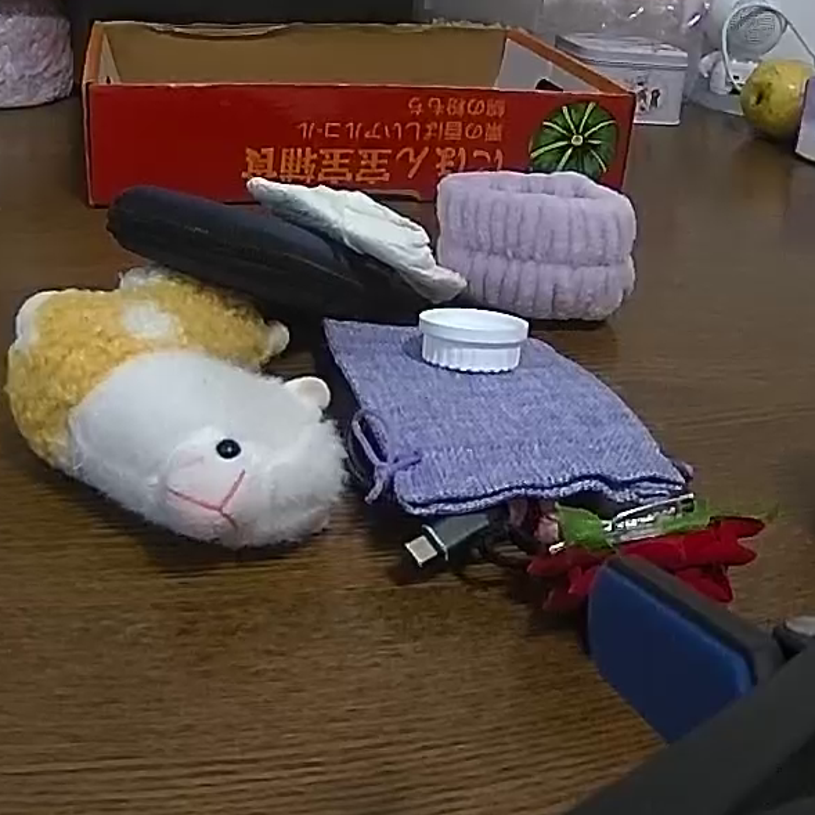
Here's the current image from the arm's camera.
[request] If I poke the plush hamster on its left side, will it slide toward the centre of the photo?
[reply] yes
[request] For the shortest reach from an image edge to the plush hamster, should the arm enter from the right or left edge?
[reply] left
